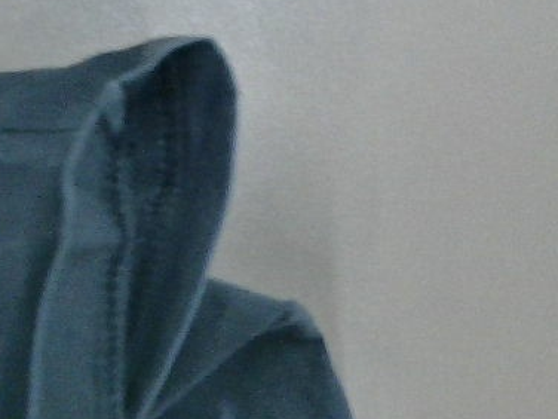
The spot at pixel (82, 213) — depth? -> about 5.9 in
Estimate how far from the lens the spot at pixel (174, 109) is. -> about 6.1 in
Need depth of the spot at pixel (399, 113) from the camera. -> about 8.0 in
